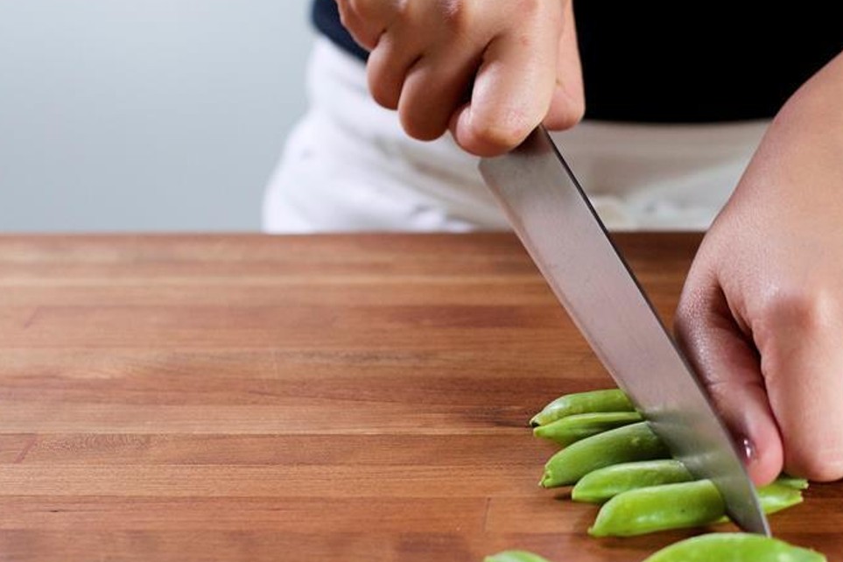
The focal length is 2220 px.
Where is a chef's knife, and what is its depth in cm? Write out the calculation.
Location: (616, 315)
Edge pixels: (509, 152), (764, 534)
Apparent size = √((764 − 509)² + (534 − 152)²) = 459 px
Physical size ≈ 14.7 cm
Depth = focal length × physical size ÷ apparent size = 2220 × 14.7 ÷ 459 = 71.1 cm
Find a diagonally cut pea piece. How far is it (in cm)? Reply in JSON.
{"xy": [721, 559], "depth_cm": 64.2}
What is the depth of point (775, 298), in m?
0.675
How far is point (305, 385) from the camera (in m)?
0.775
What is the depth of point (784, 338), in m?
0.670
